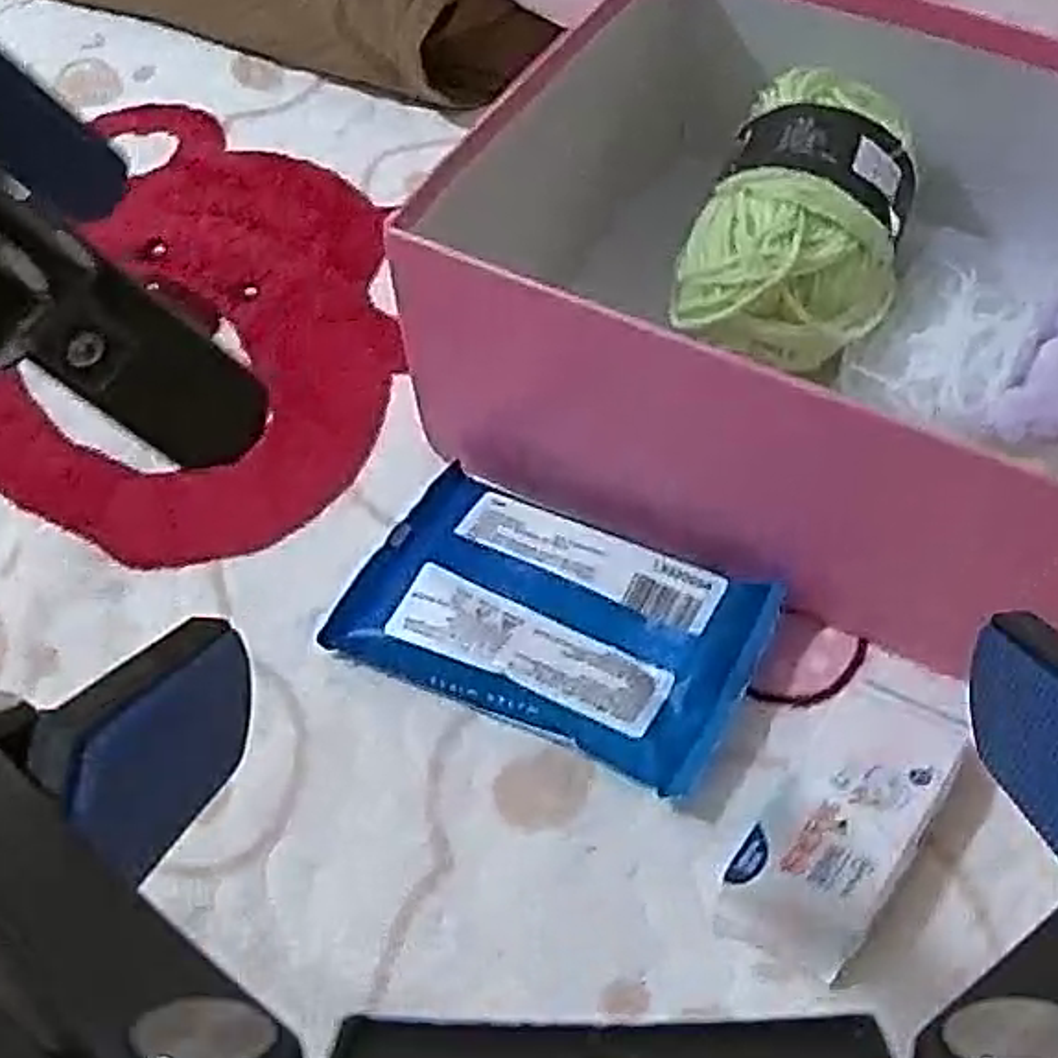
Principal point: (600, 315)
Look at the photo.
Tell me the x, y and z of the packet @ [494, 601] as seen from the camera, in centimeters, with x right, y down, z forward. -3.5, 8.7, 42.5
